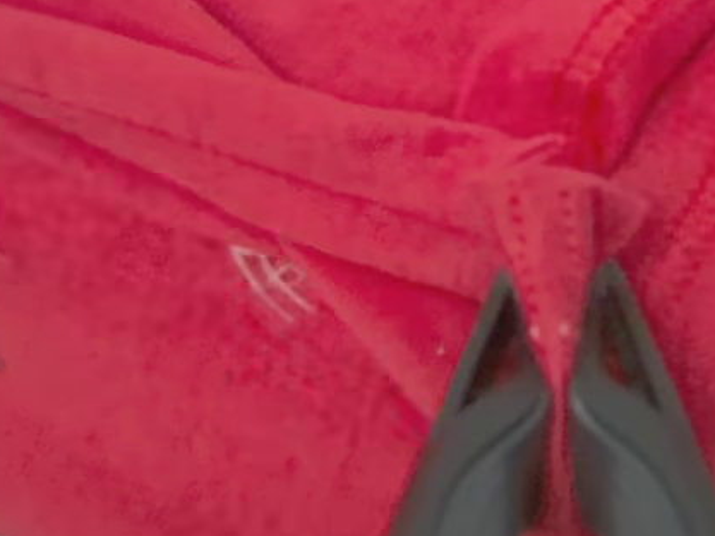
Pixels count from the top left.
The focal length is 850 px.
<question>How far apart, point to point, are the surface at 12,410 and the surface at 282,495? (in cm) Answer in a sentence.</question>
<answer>Taking depth into account, the surface at 12,410 and the surface at 282,495 are 5.1 cm apart.</answer>
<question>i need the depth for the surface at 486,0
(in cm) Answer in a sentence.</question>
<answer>The range from the camera to the surface at 486,0 is 13.1 cm.</answer>
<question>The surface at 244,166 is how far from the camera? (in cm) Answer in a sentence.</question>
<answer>The distance from the camera to the surface at 244,166 is 13.9 cm.</answer>
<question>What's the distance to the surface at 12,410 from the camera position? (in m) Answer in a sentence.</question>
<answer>Measured from the camera, the surface at 12,410 is 0.156 m away.</answer>
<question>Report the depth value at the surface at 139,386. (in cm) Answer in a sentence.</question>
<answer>Measured from the camera, the surface at 139,386 is 14.7 cm away.</answer>
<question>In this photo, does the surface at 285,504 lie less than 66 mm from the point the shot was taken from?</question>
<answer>nope</answer>
